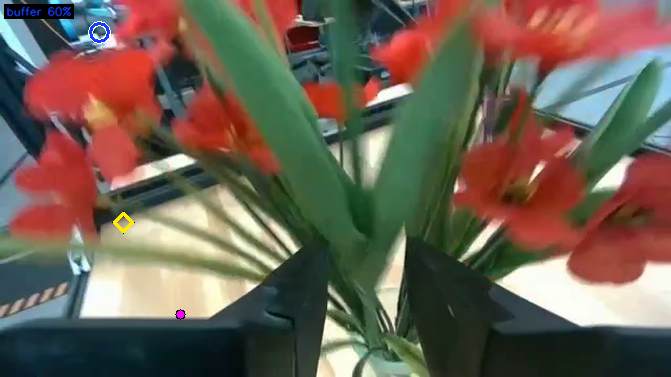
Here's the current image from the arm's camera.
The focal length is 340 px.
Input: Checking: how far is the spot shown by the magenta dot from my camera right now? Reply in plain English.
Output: Roughly 14.0 inches from the viewpoint.
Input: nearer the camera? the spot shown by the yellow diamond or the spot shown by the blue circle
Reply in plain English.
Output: The spot shown by the yellow diamond, by the look of it.
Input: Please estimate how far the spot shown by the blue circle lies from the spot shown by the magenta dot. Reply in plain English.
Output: Around 92.6 inches.
